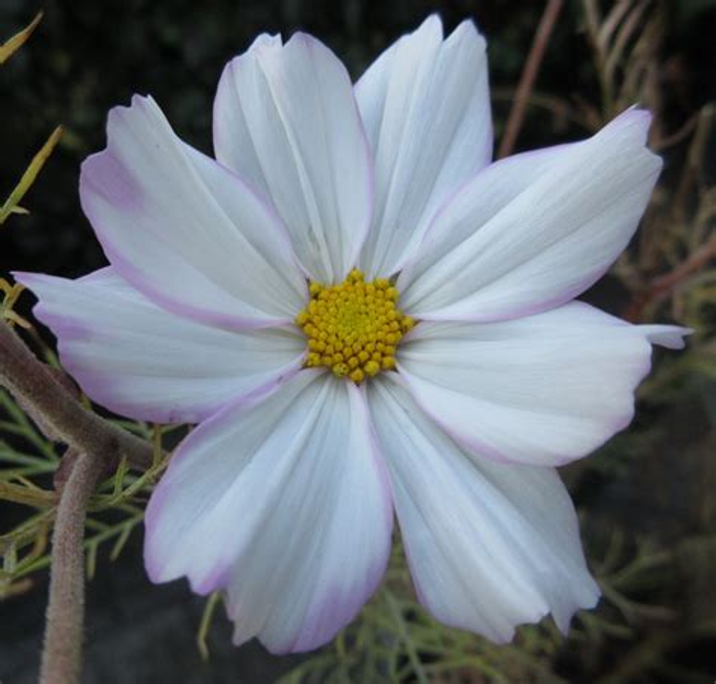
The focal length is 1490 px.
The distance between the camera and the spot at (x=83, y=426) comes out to 0.159 meters.
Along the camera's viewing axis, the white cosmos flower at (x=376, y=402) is 0.179 meters out.
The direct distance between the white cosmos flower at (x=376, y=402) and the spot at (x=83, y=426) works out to 0.038 meters.
